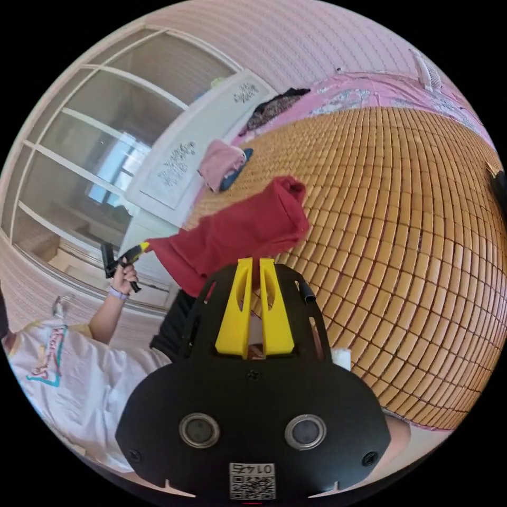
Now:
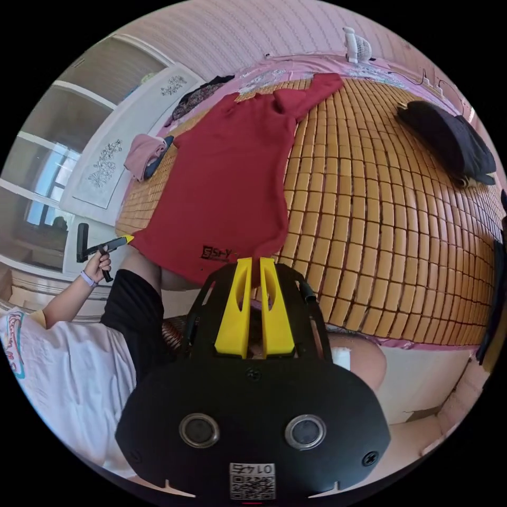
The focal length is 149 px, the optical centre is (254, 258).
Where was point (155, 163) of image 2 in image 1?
[232, 176]
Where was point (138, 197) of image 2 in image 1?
[210, 208]
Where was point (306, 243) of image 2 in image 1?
[409, 339]
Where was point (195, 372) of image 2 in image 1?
on the gripper
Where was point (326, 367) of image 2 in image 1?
on the gripper
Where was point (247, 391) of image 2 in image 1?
on the gripper
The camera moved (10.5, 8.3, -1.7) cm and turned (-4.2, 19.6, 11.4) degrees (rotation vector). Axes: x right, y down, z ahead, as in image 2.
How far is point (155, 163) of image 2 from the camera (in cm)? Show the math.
Same point in image 1: (232, 176)
Lens distortion: too large to triangulate
Estimated depth ≈ 55.6 cm
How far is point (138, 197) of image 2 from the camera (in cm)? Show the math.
Same point in image 1: (210, 208)
Lens distortion: too large to triangulate
Estimated depth ≈ 60.1 cm
